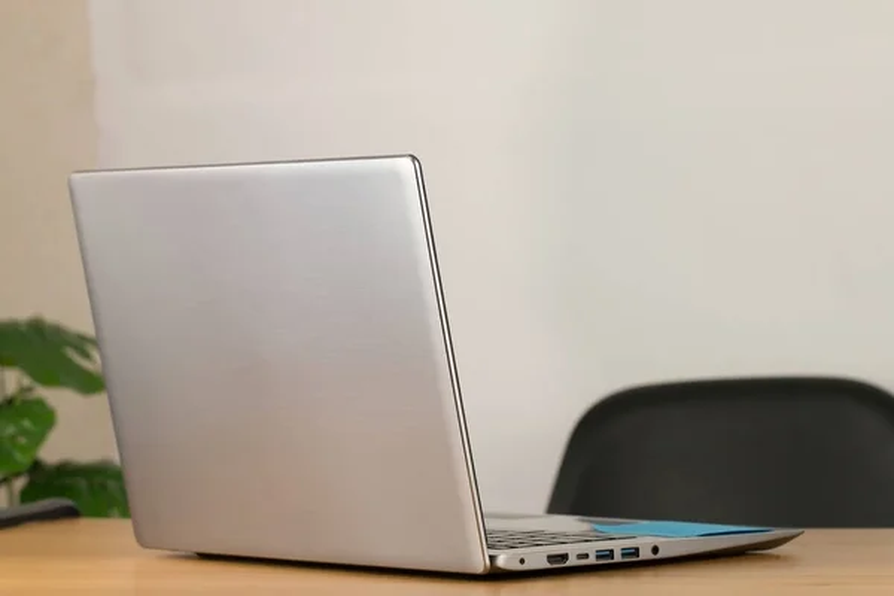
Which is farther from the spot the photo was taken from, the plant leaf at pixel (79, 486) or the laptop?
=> The plant leaf.
